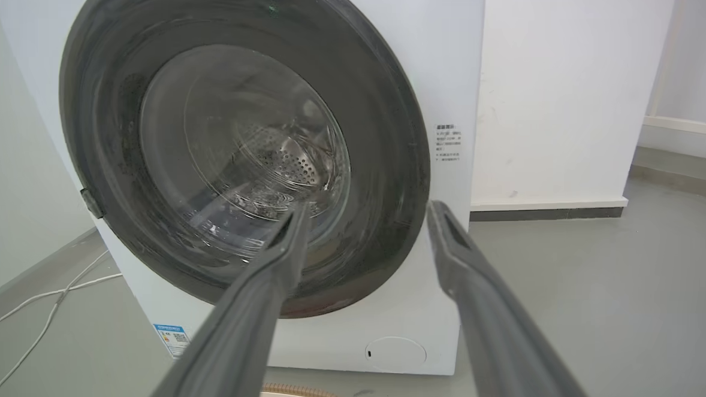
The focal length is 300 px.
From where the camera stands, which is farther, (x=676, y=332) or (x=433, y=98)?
(x=676, y=332)

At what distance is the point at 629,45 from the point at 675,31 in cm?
44.1

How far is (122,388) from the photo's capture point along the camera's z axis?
2.224 feet

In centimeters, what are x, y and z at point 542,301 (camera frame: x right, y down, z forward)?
(47.3, 25.8, 72.6)

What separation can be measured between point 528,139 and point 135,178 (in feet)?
3.420

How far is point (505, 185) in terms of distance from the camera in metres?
1.032

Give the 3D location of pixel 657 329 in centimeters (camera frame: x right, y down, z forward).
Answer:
(66.5, 28.8, 60.5)

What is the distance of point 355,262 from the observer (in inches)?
16.79

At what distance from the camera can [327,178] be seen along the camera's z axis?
0.441 metres

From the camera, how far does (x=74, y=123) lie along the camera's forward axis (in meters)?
0.398

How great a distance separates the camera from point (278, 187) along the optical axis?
0.479m

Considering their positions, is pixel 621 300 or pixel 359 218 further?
pixel 621 300

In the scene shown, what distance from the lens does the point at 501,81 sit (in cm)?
88.4

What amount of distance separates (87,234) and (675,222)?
87.11 inches

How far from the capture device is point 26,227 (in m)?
1.063

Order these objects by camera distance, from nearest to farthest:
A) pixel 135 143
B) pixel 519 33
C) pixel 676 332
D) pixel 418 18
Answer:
pixel 418 18 < pixel 135 143 < pixel 676 332 < pixel 519 33

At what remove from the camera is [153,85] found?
0.395m

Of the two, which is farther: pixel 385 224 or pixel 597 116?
pixel 597 116

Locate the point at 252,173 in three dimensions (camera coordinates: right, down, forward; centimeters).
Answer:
(-16.1, -4.0, 47.7)

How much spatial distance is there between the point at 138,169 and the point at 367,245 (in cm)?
35.9

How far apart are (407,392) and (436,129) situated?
0.518 m

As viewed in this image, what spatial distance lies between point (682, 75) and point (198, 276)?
1.684 metres

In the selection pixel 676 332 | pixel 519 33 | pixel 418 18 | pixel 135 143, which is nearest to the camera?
pixel 418 18
